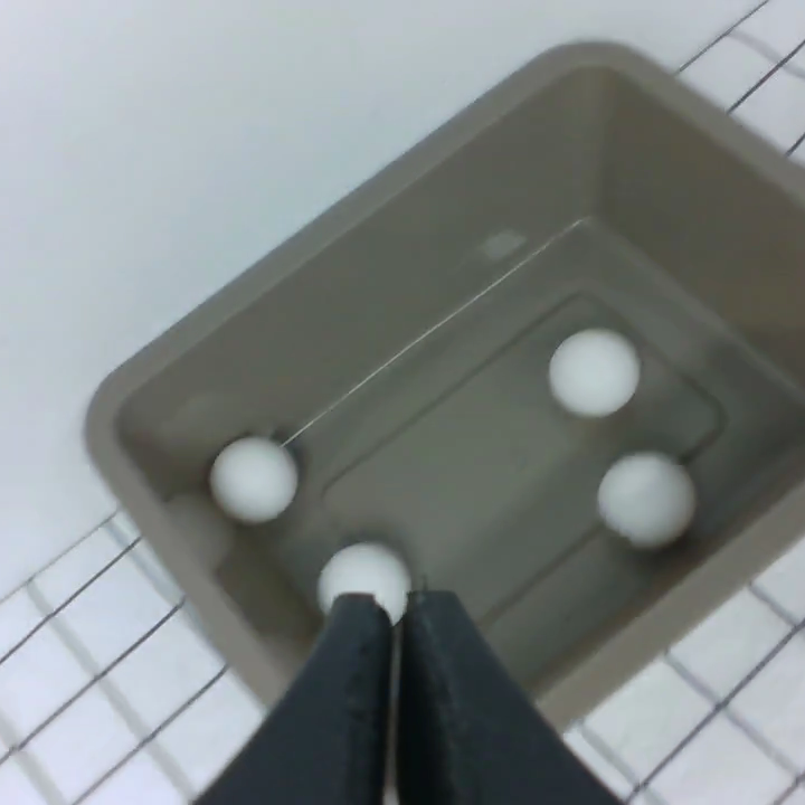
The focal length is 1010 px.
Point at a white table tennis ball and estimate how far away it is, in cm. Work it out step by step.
Position in the image: (597, 359)
Edge pixels: (549, 372), (640, 372)
Size in the image = 640 - 549 = 91 px
Real size ≈ 4.0 cm
Depth = focal length × real size / size in the image = 1010 × 4.0 / 91 = 44.4 cm
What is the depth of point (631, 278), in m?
0.504
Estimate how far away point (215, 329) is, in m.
0.431
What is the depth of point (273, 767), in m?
0.079
